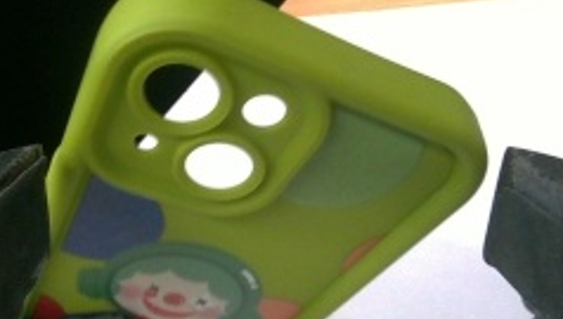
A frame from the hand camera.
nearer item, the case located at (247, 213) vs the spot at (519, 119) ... The case located at (247, 213).
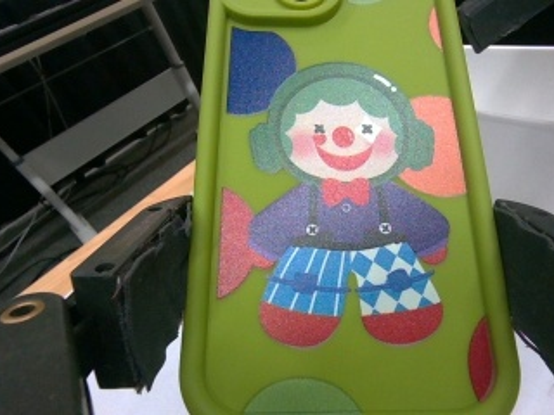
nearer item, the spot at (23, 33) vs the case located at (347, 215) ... The case located at (347, 215).
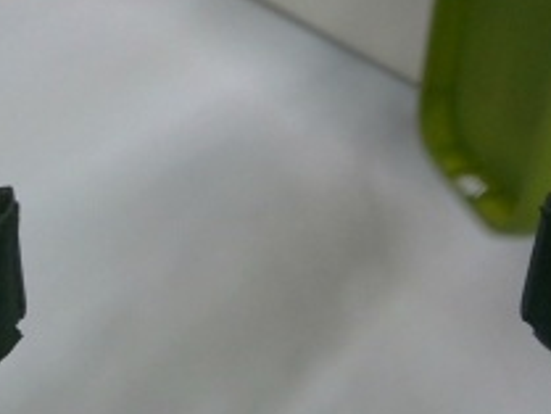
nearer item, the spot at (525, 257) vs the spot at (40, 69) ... The spot at (525, 257).
